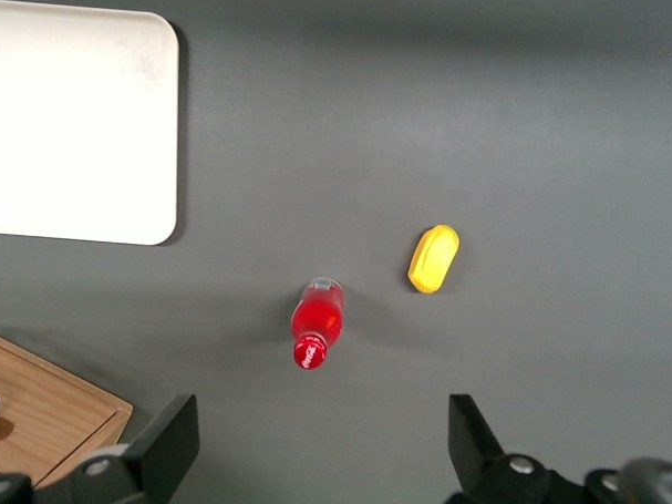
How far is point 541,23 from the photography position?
0.48 meters

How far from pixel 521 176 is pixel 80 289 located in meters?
0.57

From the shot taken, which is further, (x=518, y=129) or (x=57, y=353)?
(x=57, y=353)

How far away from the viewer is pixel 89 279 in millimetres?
546

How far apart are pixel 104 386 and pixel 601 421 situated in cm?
67.4

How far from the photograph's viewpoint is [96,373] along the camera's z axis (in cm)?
56.8

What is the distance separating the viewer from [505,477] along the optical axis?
0.09m

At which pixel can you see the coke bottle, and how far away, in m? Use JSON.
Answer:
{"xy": [316, 322], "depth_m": 0.398}

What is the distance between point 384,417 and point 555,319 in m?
0.26

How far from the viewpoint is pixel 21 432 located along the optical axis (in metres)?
0.45

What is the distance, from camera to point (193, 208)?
528 mm

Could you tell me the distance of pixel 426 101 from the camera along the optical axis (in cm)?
50.1

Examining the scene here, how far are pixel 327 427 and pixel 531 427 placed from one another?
0.28 meters

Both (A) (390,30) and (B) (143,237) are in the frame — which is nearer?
(A) (390,30)

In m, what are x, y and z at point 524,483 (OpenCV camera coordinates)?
(0.040, 0.049, 0.088)

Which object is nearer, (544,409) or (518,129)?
(518,129)

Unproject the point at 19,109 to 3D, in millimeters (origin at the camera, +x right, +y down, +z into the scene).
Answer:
(-374, -169, 510)

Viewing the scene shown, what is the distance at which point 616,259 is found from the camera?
1.734ft
